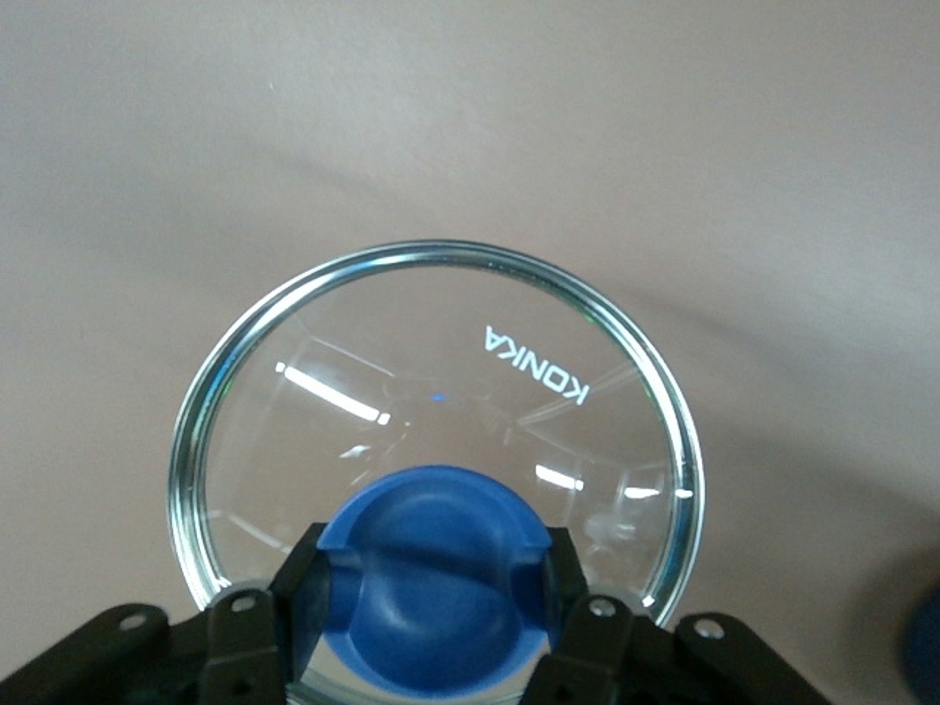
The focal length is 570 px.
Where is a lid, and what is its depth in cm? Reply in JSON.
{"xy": [397, 382], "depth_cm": 40.0}
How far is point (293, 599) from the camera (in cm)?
12.2
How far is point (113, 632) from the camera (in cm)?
10.3
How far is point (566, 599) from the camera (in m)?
0.12
